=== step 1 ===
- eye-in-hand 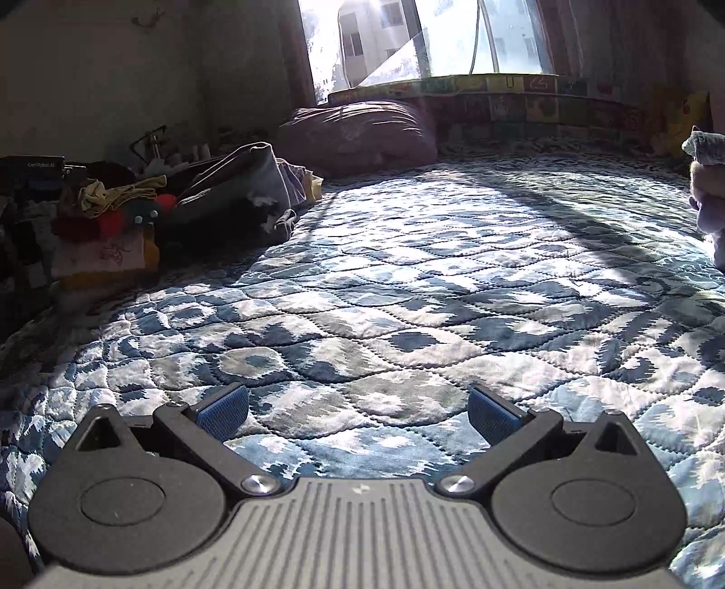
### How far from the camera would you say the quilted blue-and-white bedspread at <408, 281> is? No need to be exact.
32 cm

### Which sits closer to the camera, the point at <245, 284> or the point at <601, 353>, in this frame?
the point at <601, 353>

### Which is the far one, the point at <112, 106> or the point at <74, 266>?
the point at <112, 106>

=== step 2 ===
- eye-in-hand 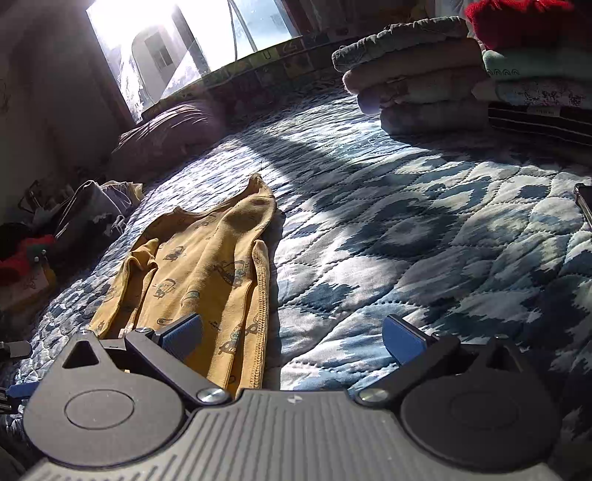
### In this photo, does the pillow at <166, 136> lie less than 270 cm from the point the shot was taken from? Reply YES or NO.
YES

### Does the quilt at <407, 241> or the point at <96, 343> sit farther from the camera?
the quilt at <407, 241>

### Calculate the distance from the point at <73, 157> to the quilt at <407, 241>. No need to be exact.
256 cm

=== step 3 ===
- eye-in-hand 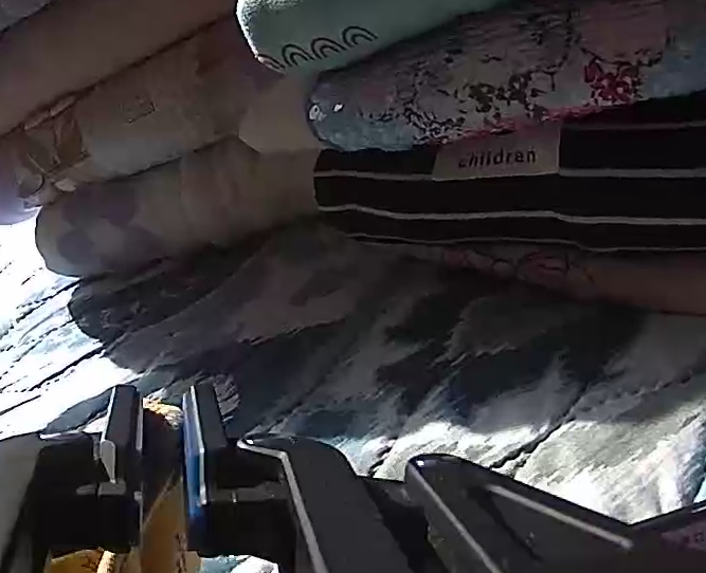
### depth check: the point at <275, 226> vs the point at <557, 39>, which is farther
the point at <275, 226>

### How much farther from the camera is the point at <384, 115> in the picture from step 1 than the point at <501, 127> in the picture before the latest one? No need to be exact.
93 cm

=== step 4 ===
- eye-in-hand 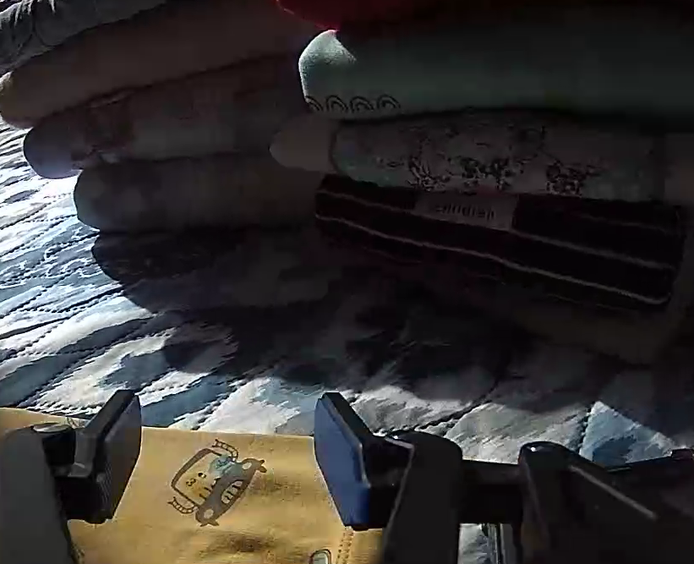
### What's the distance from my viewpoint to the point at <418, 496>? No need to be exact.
8 cm

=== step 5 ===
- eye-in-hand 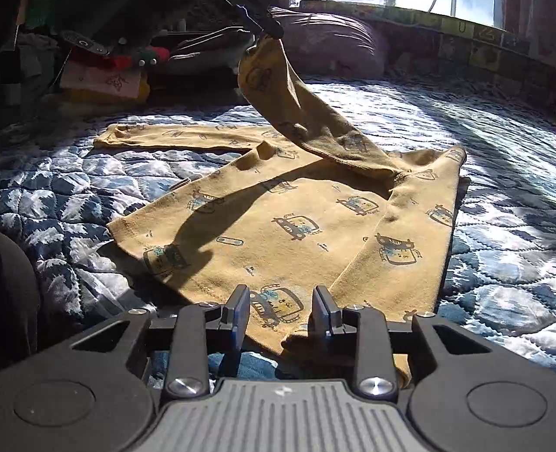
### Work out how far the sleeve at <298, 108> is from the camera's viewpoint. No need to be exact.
33 cm

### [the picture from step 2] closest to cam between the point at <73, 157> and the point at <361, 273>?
the point at <361, 273>

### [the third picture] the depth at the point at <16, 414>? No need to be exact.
31 cm

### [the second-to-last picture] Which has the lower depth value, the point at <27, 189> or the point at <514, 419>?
the point at <514, 419>

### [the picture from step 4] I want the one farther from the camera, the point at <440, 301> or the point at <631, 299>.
the point at <440, 301>

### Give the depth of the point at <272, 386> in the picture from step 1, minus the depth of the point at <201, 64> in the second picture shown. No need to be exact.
-125 cm

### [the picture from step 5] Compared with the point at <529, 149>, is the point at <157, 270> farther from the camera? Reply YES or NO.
NO

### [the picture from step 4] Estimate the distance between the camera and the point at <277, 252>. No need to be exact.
35 cm

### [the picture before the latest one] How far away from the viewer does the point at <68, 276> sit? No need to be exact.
36 cm

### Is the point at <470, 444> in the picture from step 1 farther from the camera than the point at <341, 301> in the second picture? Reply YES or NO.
NO

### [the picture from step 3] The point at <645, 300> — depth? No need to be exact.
22 cm

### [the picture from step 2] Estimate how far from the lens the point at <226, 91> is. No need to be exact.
157 cm

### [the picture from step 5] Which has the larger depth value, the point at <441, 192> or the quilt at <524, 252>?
the point at <441, 192>

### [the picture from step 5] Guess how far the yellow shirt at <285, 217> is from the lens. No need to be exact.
25 cm

